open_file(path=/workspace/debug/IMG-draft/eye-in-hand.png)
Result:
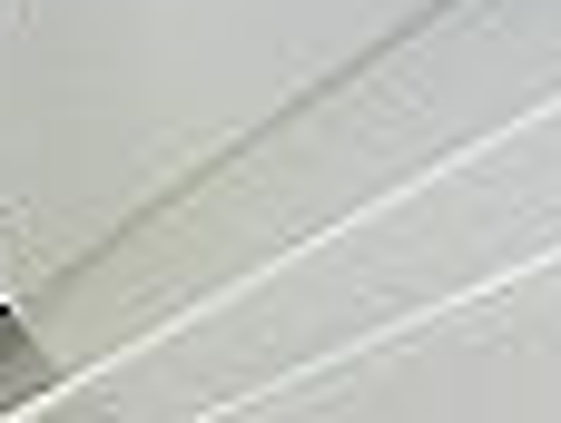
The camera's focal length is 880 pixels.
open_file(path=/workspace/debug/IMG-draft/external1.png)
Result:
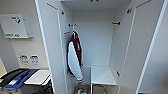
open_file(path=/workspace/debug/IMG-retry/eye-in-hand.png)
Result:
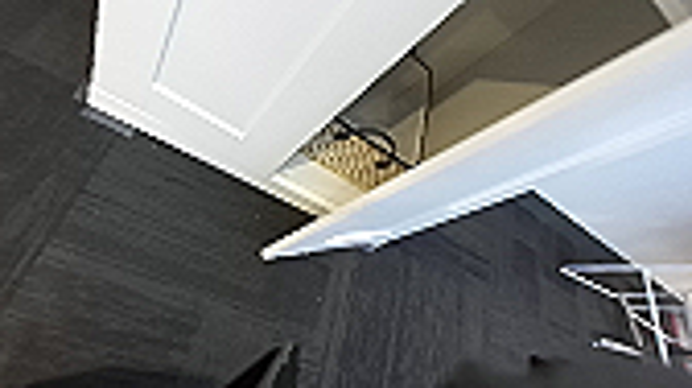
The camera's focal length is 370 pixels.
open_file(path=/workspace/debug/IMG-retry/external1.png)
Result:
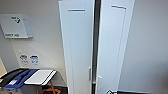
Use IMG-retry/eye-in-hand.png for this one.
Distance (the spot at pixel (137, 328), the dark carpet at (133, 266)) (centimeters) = 12
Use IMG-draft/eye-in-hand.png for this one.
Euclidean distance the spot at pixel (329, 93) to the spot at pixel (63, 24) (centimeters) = 33
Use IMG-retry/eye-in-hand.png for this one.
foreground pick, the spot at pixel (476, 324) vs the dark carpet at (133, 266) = dark carpet at (133, 266)
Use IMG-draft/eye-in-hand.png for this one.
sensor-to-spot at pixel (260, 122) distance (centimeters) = 97
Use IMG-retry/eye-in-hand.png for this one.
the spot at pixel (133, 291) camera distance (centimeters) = 72
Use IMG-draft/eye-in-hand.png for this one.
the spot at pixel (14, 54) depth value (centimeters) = 103
